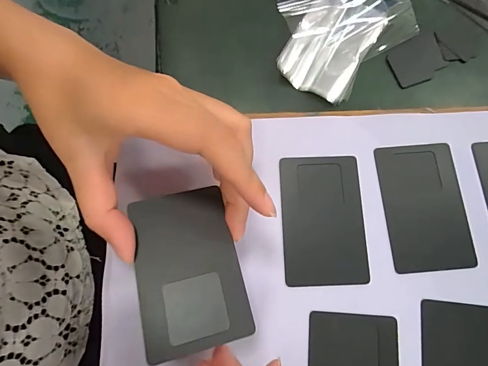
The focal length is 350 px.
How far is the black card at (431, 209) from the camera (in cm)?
23.6
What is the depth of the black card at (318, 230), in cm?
23.3
